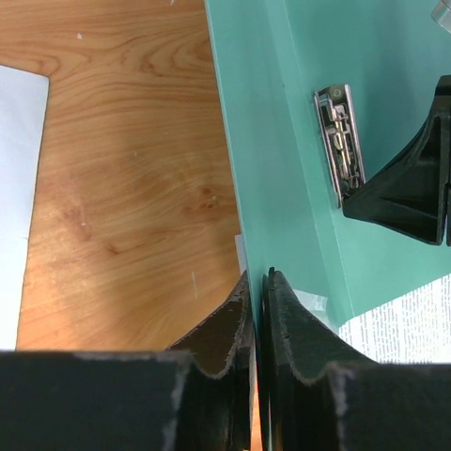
the thin teal card folder distance along gripper axis ... 8.2 inches
lateral correction for the small shiny metal fastener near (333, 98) ... right
end effector to the small shiny metal fastener axial ... 7.6 inches
the thin teal card folder left/right from fingers ... 0.8 inches right
